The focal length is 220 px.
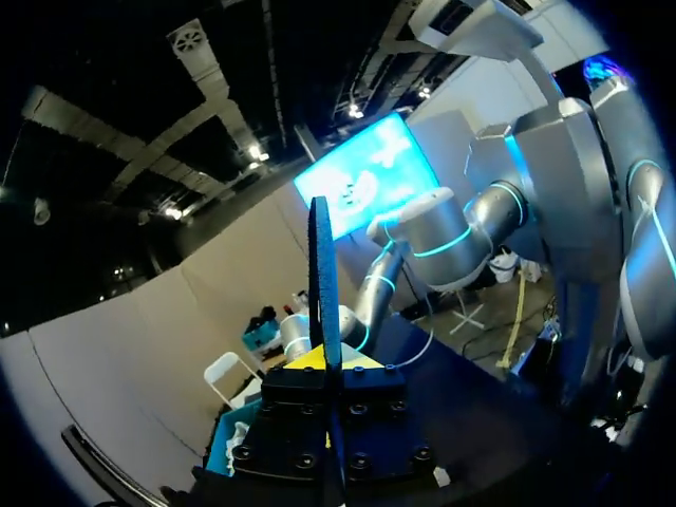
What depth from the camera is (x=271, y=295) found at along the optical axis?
7.847 feet

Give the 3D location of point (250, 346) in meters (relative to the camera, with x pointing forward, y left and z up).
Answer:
(1.822, 0.777, -0.804)

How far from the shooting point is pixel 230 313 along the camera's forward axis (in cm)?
244.9

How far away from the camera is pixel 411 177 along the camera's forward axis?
145.2cm

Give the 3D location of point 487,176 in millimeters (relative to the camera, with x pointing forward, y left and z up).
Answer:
(428, -370, 200)

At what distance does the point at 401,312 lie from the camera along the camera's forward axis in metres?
2.443

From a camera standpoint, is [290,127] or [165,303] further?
[290,127]

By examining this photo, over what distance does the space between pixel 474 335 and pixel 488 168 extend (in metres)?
1.621

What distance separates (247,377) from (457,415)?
2.828m

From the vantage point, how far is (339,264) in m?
2.282

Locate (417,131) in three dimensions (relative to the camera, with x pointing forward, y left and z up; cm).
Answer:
(205.5, -89.9, 140.2)

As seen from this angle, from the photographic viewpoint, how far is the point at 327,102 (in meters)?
4.783

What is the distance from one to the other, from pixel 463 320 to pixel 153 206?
6927 millimetres

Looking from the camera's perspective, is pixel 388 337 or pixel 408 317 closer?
pixel 388 337

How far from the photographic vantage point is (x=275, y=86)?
11.303 feet

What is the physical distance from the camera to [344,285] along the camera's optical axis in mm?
2328

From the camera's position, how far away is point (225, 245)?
2330mm

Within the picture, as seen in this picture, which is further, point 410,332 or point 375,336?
point 410,332

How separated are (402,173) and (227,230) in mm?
1918

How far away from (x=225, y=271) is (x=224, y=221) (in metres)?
4.771

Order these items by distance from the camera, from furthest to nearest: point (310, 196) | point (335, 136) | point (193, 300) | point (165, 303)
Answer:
point (335, 136) → point (193, 300) → point (165, 303) → point (310, 196)

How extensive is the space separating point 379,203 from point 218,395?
8.873 ft

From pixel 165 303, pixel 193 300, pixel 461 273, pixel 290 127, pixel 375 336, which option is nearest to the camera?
pixel 461 273
